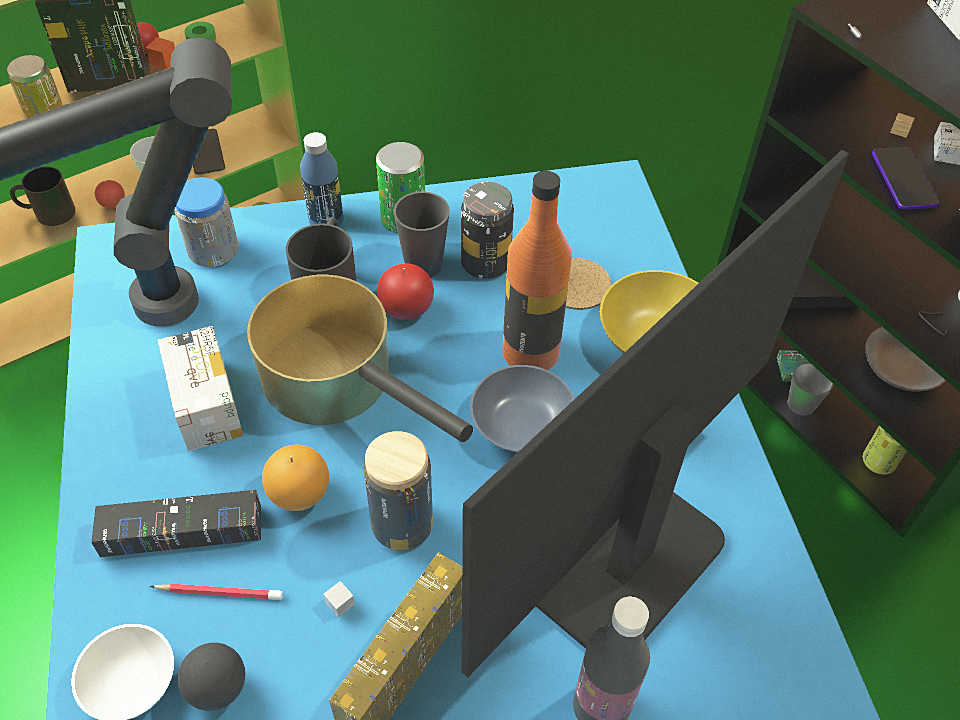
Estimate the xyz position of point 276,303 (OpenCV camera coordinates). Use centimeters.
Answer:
(-25.9, -7.2, 129.6)

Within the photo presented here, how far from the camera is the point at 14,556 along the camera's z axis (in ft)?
6.662

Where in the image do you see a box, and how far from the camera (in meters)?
[176, 523], 1.141 meters

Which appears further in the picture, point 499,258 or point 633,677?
point 499,258

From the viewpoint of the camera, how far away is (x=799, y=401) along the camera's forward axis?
221.6 cm

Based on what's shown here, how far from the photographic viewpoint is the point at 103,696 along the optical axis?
105.2 cm

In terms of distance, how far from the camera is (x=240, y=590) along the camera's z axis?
3.680 ft

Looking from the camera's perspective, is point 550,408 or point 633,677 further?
point 550,408

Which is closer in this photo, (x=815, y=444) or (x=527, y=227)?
(x=527, y=227)

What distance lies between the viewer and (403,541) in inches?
45.00

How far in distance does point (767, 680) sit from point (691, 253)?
1633 mm

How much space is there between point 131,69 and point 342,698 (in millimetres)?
1509

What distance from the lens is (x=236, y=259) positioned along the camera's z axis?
1.440 metres

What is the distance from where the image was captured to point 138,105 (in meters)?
1.090

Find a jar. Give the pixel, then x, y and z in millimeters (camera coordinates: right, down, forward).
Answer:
(206,223), at (-366, -182, 1359)

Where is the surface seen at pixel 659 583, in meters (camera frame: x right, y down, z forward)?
(0.200, 0.249, 1.135)

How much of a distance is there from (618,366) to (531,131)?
2180 millimetres

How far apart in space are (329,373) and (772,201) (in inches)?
44.27

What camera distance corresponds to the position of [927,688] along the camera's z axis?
6.226 feet
